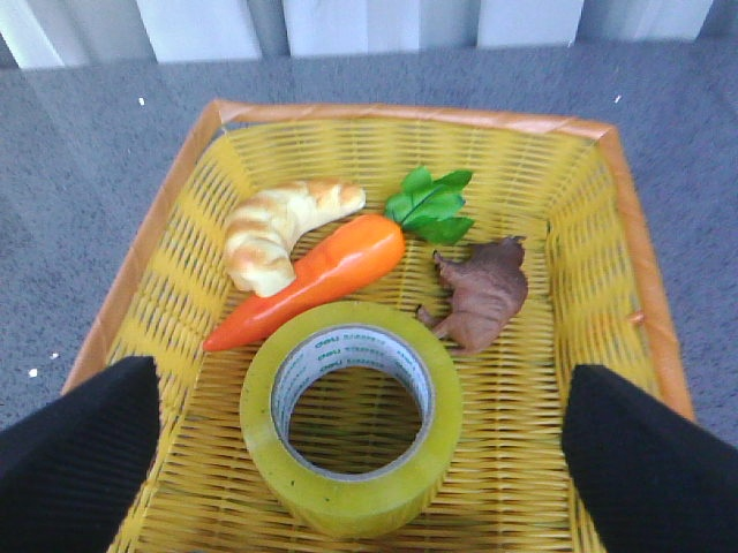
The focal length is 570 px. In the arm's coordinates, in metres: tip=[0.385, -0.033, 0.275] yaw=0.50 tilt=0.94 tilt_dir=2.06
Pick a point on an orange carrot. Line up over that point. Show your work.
Orange carrot: at (317, 278)
Going straight down, the gripper lands at: (376, 547)
Error right in the image ≈ -0.033 m
Error up in the image ≈ 0.147 m
Image right, in the arm's axes = (cos(yaw), sin(yaw)) = (cos(0.50), sin(0.50)) = (0.878, 0.479)
Image up, in the arm's axes = (-sin(yaw), cos(yaw)) = (-0.479, 0.878)
Move = error right × image right + error up × image up = -0.033 × (0.878, 0.479) + 0.147 × (-0.479, 0.878) = (-0.099, 0.113) m
Target = tip + move = (0.385, -0.033) + (-0.099, 0.113) = (0.286, 0.080) m
Distance to move = √((-0.099)² + 0.113²) = 0.150 m
Already lined up (within 0.02 m)? 0.150 ≥ 0.02, so no
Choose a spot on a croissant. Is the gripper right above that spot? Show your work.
Croissant: at (278, 230)
Going straight down, the gripper lands at: (376, 547)
Error right in the image ≈ -0.057 m
Error up in the image ≈ 0.173 m
Image right, in the arm's axes = (cos(yaw), sin(yaw)) = (cos(0.50), sin(0.50)) = (0.878, 0.479)
Image up, in the arm's axes = (-sin(yaw), cos(yaw)) = (-0.479, 0.878)
Move = error right × image right + error up × image up = -0.057 × (0.878, 0.479) + 0.173 × (-0.479, 0.878) = (-0.133, 0.125) m
Target = tip + move = (0.385, -0.033) + (-0.133, 0.125) = (0.252, 0.092) m
Distance to move = √((-0.133)² + 0.125²) = 0.183 m
Lined up (within 0.02 m)? 0.183 ≥ 0.02, so no
